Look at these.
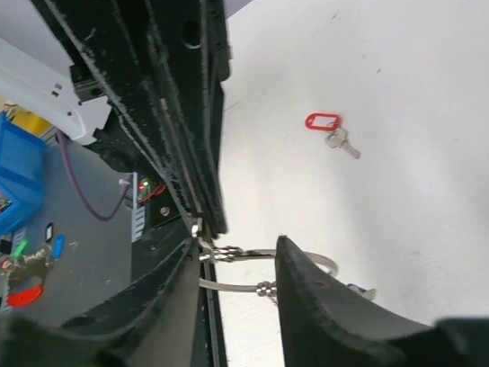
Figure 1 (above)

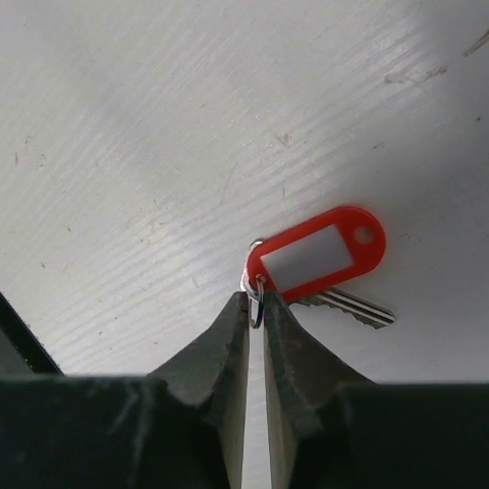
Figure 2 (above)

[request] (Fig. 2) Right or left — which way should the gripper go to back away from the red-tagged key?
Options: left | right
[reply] left
